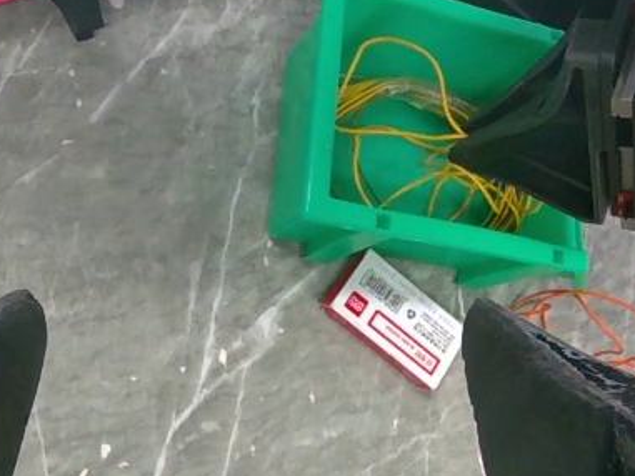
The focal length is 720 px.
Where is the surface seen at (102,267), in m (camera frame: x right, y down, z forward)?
(-0.100, 0.013, 0.330)

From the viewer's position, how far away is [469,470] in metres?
0.380

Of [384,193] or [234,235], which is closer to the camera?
[234,235]

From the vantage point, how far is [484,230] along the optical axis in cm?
31.9

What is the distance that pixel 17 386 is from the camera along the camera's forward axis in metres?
0.133

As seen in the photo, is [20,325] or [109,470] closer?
[20,325]

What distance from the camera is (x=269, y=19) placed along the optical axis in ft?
1.286

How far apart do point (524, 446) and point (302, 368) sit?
0.247 m

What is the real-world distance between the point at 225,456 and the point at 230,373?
1.50 inches

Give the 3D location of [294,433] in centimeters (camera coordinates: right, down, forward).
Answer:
(-1.2, 9.4, 34.8)

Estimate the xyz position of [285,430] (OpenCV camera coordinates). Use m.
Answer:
(-0.016, 0.092, 0.347)

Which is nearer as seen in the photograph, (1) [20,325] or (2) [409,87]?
(1) [20,325]

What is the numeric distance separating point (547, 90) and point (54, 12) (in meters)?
0.235

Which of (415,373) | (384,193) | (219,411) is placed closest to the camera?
(219,411)

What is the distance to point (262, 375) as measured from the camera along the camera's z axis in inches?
13.71

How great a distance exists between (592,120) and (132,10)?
0.229 metres

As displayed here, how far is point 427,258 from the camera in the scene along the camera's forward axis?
0.380 meters

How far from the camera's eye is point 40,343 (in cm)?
14.6

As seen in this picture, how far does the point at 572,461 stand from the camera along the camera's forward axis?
0.096m

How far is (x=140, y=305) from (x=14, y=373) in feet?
0.671

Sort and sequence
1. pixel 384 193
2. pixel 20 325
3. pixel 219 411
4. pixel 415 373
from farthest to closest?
pixel 384 193, pixel 415 373, pixel 219 411, pixel 20 325

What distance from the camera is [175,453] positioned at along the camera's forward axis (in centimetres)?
32.5
